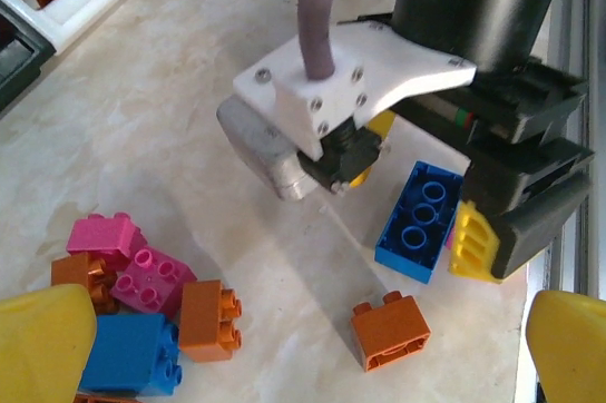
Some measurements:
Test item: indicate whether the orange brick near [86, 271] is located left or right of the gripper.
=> The orange brick near [86, 271] lies to the gripper's left.
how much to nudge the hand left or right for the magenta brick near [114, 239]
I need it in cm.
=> The left/right displacement of the magenta brick near [114, 239] relative to the tool tip is 10.6 centimeters left.
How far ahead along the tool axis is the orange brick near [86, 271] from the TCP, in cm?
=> Measured along the approach axis, the fingertips are short of the orange brick near [86, 271] by 10.8 centimeters.
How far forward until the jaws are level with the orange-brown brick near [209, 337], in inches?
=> The approach depth from the fingertips to the orange-brown brick near [209, 337] is about 2.9 inches.
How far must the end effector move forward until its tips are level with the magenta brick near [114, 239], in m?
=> Along the tool axis, the magenta brick near [114, 239] sits beyond the tool tip by 0.123 meters.
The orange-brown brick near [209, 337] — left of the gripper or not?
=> yes
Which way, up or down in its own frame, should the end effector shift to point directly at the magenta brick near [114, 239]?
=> To aim directly at the magenta brick near [114, 239], the end effector must shift, in its own frame, down.
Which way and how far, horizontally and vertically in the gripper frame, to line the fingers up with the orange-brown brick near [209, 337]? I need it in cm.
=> To line the gripper up with the orange-brown brick near [209, 337] in its own frame, it should move 4.6 centimeters left and 9.5 centimeters down.
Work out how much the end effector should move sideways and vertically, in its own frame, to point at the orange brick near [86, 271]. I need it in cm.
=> To line the gripper up with the orange brick near [86, 271] in its own frame, it should move 11.7 centimeters left and 8.5 centimeters down.
